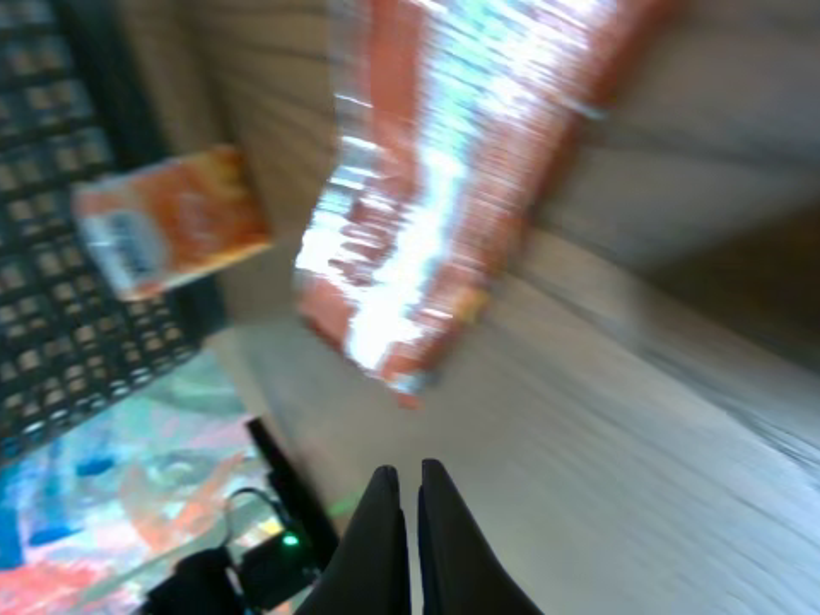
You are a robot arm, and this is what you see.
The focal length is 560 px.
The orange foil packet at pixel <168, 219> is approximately 0.075 meters in width.
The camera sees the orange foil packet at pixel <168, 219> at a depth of 0.253 meters.
